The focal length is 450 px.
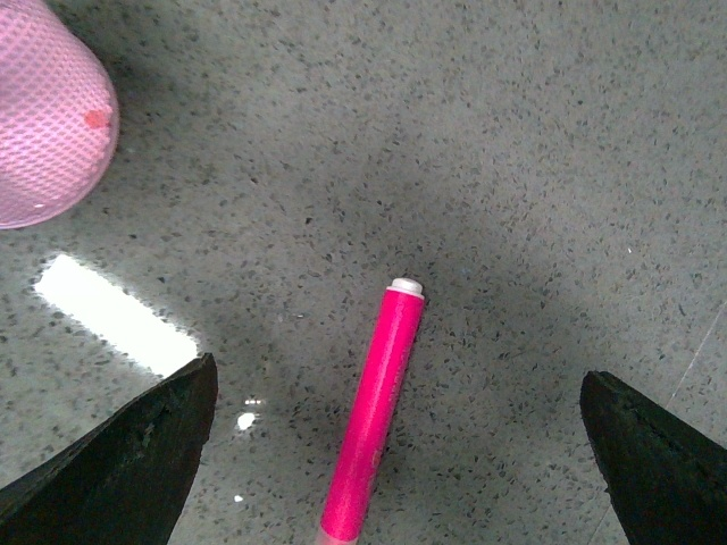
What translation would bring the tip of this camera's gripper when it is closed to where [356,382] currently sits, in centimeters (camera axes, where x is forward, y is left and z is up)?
(7.4, 1.1, -1.8)

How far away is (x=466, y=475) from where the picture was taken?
179mm

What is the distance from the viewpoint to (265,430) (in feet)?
0.551

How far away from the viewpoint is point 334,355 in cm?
17.4

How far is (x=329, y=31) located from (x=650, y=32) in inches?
5.94

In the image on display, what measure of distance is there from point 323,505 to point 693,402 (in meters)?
0.166

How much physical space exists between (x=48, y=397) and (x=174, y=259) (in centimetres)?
6.4

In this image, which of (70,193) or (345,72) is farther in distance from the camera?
(345,72)

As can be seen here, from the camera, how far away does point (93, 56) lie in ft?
0.532

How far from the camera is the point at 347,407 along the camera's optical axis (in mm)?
173

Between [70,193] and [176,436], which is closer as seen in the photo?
[176,436]

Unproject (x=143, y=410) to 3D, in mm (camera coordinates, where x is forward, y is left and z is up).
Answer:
(79, 39, -23)

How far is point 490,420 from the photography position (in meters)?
0.182

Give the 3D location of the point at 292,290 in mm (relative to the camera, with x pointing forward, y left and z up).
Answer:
(173, 27, -5)

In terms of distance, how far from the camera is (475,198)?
189 millimetres

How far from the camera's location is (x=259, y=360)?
0.555 ft

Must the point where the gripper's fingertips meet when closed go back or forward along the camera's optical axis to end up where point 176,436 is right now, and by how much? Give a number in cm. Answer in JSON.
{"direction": "back", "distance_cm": 1.8}

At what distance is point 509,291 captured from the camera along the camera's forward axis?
0.616 ft

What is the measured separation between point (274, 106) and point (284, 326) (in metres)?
0.086

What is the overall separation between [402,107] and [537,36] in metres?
0.073

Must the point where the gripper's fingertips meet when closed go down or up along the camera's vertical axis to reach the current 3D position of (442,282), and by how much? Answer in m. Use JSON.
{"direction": "up", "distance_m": 0.021}

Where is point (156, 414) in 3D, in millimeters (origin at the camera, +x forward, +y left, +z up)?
(78, 36, -24)

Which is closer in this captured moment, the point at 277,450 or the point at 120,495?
the point at 120,495

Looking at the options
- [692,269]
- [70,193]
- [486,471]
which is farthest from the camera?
[692,269]

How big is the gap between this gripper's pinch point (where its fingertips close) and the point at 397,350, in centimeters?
6.8

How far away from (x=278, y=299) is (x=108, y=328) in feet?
0.201

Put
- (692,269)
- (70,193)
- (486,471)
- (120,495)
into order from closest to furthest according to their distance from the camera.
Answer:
(120,495) < (70,193) < (486,471) < (692,269)
